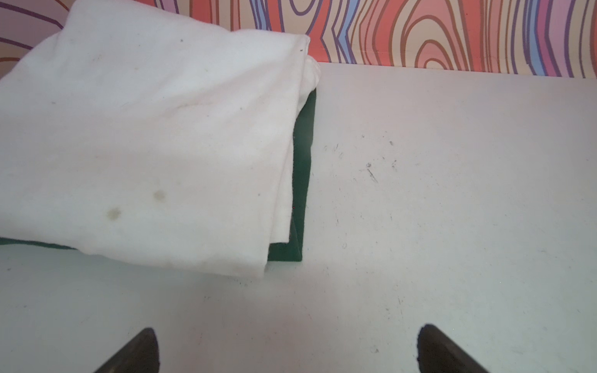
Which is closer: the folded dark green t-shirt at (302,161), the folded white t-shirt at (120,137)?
folded white t-shirt
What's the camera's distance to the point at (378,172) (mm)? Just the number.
247
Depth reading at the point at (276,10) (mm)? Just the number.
378
